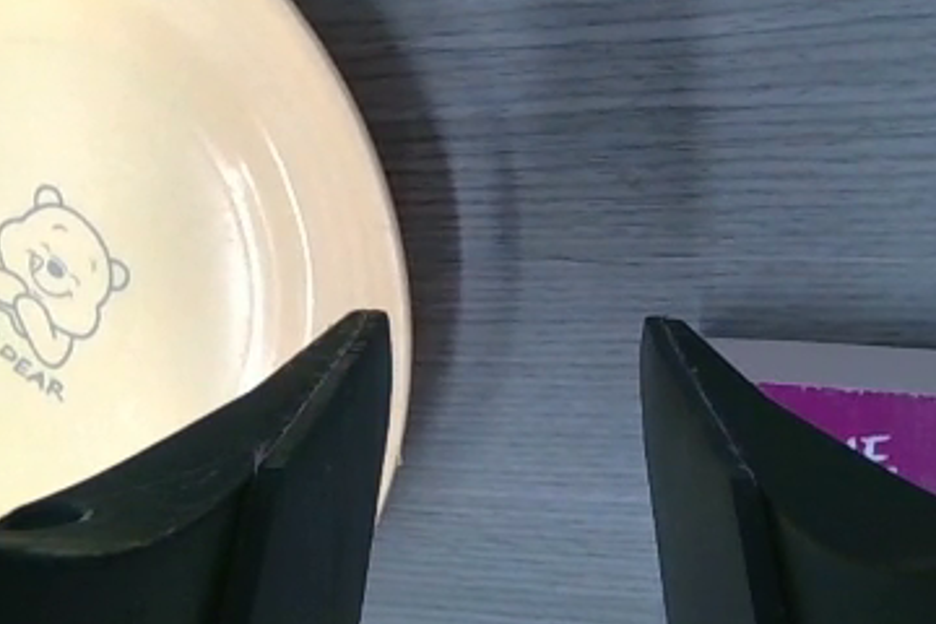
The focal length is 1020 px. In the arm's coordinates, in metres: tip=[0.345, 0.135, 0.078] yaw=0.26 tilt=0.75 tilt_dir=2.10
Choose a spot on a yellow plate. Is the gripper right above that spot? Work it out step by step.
Yellow plate: pixel (42, 183)
Where the gripper would land: (588, 256)
Offset right in the picture ≈ -0.119 m
Offset up in the picture ≈ 0.013 m
Picture right, in the arm's axes = (cos(yaw), sin(yaw)) = (cos(0.26), sin(0.26)) = (0.966, 0.257)
Picture up, in the arm's axes = (-sin(yaw), cos(yaw)) = (-0.257, 0.966)
Move = offset right * picture right + offset up * picture up = -0.119 * (0.966, 0.257) + 0.013 * (-0.257, 0.966) = (-0.118, -0.018) m
Goal = tip + move = (0.345, 0.135) + (-0.118, -0.018) = (0.227, 0.117) m
Length of the move = sqrt((-0.118)^2 + (-0.018)^2) = 0.119 m
Lined up (within 0.02 m)? 0.119 >= 0.02, so no
